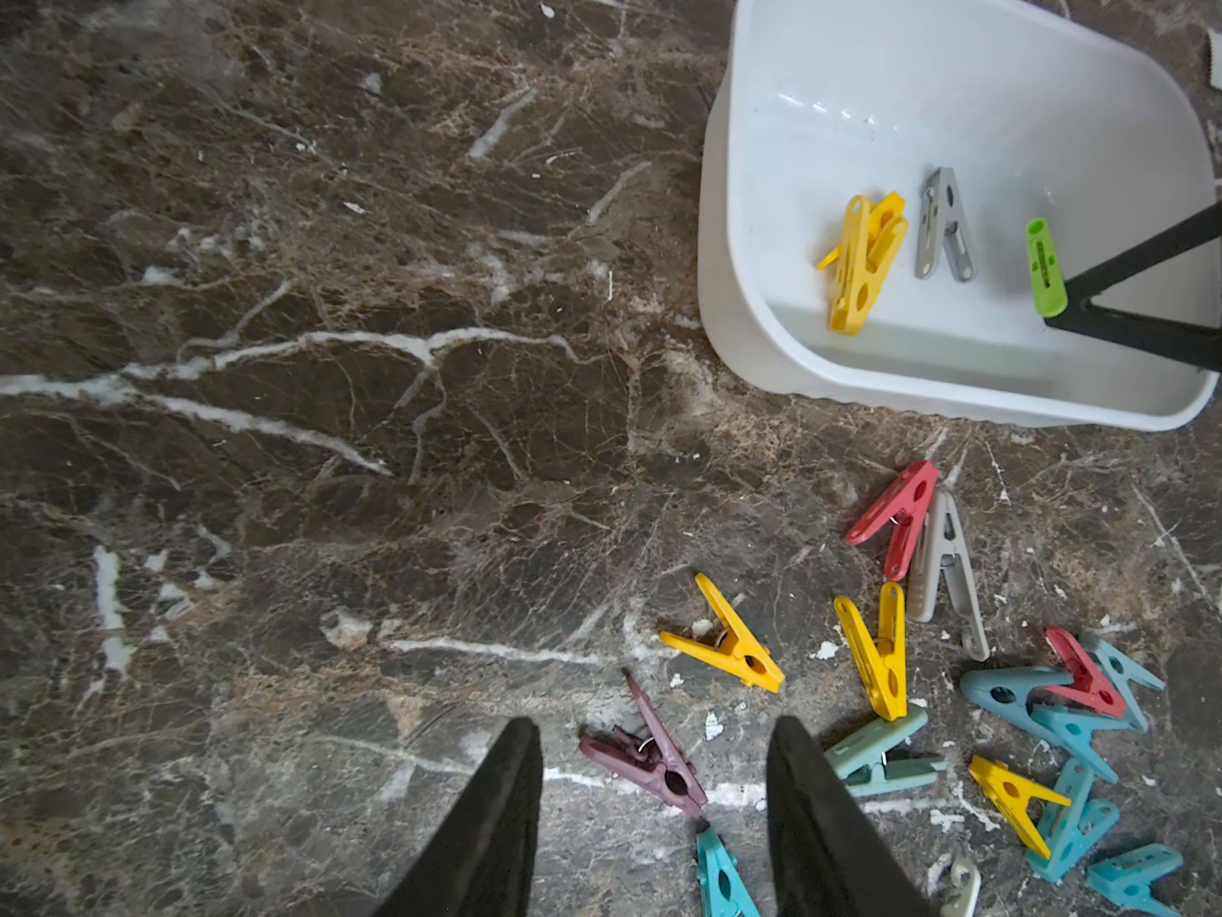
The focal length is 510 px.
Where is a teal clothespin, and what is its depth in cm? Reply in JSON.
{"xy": [859, 762], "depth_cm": 22.2}
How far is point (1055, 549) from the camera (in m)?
0.28
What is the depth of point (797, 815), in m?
0.08
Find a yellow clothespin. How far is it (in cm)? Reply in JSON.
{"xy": [737, 657], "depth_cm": 21.4}
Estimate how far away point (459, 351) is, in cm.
20.6
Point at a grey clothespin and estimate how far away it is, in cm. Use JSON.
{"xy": [945, 549], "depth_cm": 24.3}
